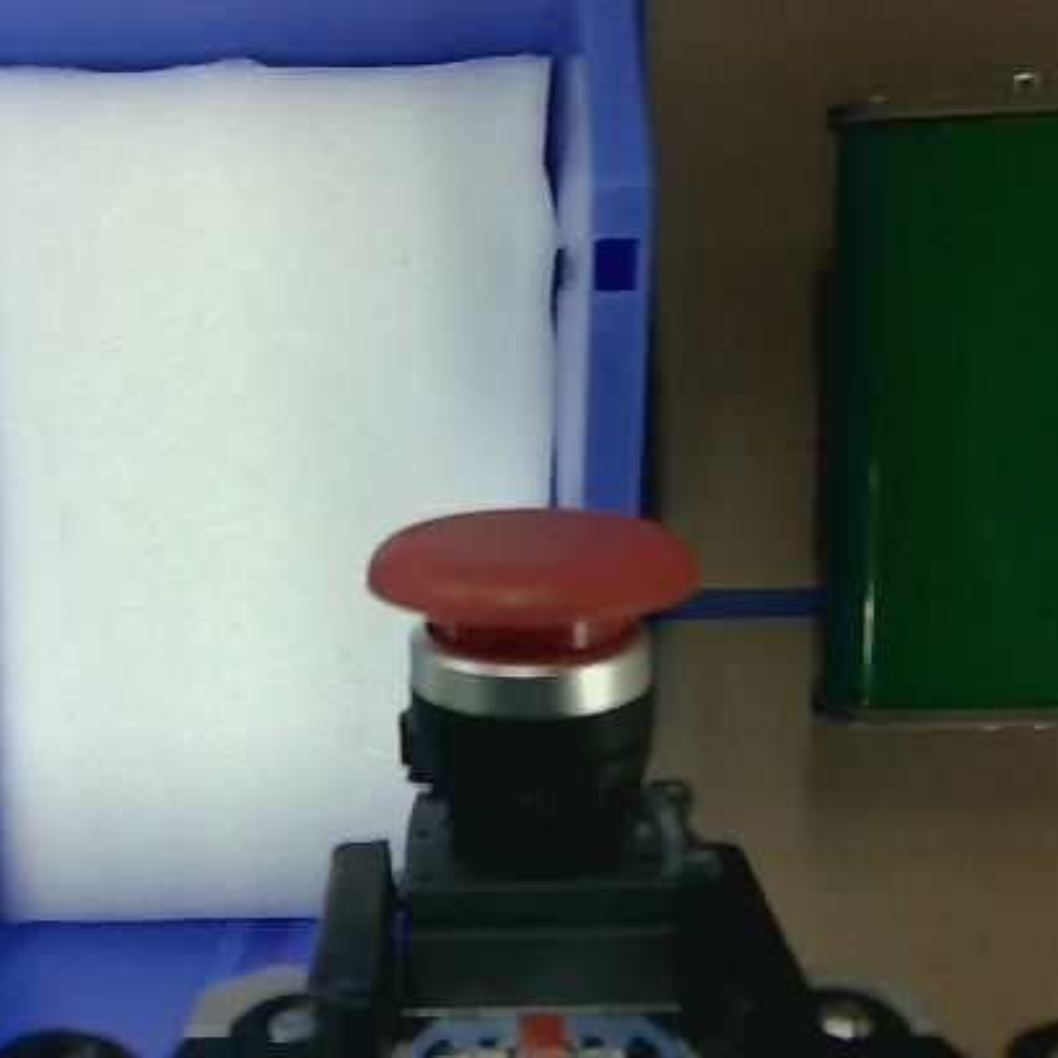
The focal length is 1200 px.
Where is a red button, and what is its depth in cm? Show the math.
Location: (519, 582)
Edge pixels: (372, 586), (693, 586)
Apparent size = 693 - 372 = 321 px
Actual size ≈ 3.8 cm
Distance = focal length · actual size / apparent size = 1200 · 3.8 / 321 = 14.2 cm
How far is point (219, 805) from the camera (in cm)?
37.1
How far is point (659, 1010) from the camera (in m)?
0.139
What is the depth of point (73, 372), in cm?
35.1
